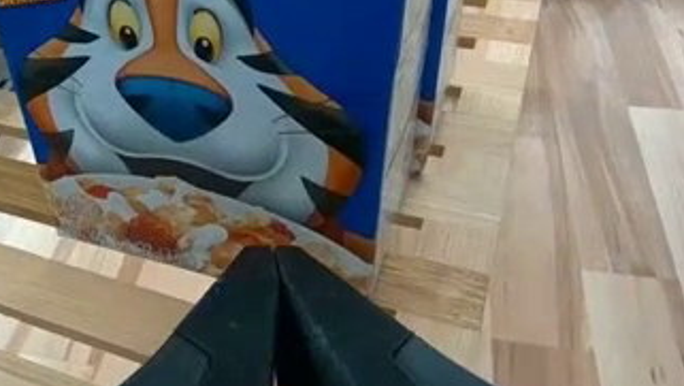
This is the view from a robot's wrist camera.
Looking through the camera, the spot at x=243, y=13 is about 4.0 in away.
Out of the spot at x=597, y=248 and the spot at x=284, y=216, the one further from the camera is the spot at x=597, y=248.
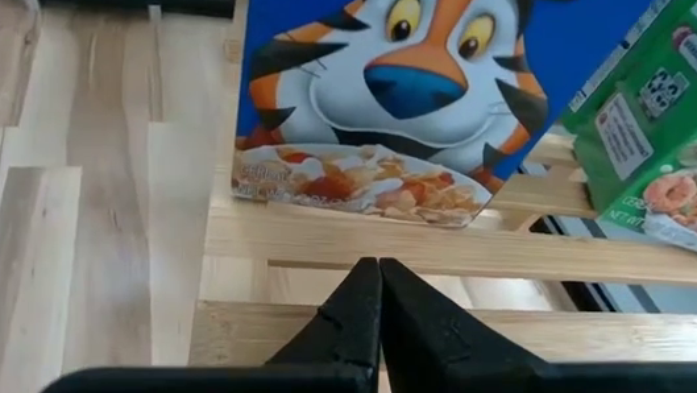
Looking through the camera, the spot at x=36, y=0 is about 14.4 in away.
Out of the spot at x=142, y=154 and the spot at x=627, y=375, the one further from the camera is the spot at x=142, y=154.
